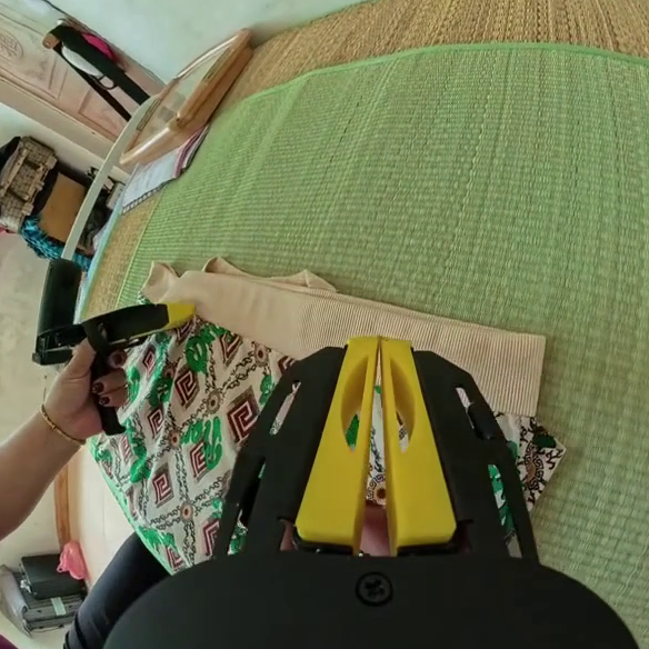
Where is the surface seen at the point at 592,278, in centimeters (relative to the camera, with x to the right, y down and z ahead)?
(19.6, -3.9, 17.4)

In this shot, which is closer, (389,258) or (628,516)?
(628,516)

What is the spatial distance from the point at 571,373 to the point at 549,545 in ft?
0.407

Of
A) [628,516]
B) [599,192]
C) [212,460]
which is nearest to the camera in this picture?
[628,516]

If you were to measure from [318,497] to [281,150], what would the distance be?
46.5 centimetres

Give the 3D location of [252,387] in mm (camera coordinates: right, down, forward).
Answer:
(-76, 64, 318)

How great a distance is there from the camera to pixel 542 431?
16.5 cm

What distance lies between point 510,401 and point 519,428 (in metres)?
0.019

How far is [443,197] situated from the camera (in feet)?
0.857

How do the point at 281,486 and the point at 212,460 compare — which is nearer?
the point at 281,486

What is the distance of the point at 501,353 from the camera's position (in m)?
0.194

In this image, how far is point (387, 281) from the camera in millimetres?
271

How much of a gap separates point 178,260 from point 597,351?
561 mm

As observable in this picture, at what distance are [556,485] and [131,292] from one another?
0.718m

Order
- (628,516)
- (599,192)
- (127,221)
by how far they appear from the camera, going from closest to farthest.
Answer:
(628,516)
(599,192)
(127,221)

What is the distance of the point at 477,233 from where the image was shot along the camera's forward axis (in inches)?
9.26

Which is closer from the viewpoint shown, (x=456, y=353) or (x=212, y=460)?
(x=456, y=353)

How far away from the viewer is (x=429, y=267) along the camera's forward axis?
252mm

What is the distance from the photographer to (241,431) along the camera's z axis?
0.312m

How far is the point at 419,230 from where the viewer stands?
26.7 cm

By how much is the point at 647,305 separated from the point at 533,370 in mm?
106

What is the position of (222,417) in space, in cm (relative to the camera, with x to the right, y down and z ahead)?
(-11.5, 10.0, 33.0)

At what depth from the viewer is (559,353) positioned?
0.177 meters
